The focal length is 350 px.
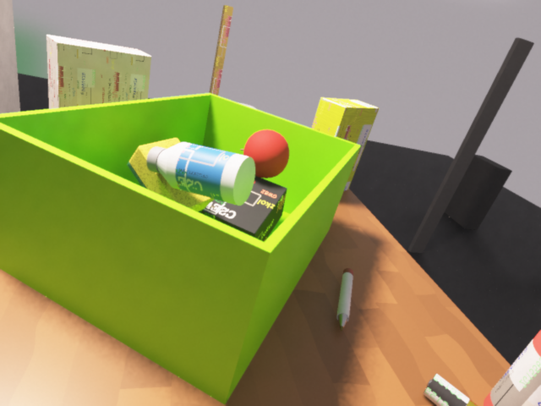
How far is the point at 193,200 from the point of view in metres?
0.429

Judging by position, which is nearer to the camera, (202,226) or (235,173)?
(202,226)

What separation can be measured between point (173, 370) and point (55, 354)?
0.107 m

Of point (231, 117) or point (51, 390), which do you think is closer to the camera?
point (51, 390)

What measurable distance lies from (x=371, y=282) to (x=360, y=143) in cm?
36.9

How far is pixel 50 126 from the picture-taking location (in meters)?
0.376

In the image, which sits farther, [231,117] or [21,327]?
[231,117]

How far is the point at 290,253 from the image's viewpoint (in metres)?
0.324

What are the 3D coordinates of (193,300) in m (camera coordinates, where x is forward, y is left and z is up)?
(0.283, 0.063, -0.080)

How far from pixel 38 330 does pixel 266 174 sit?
1.106 ft

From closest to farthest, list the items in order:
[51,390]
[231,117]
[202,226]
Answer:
[202,226]
[51,390]
[231,117]

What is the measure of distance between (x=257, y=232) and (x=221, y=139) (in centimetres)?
27.0

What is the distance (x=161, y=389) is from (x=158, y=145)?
10.81 inches

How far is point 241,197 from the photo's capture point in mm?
376

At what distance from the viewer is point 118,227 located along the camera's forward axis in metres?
0.289

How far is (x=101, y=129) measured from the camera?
442mm

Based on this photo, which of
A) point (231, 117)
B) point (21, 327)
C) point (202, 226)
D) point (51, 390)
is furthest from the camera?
point (231, 117)

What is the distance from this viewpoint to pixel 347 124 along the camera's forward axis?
0.709 meters

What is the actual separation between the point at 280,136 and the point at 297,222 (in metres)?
0.259

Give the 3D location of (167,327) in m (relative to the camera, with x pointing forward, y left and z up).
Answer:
(0.307, 0.091, -0.110)

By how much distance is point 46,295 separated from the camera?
0.367 metres

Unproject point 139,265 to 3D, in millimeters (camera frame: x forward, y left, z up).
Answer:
(294, 112, -53)

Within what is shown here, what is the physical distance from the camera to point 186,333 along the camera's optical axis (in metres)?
0.300
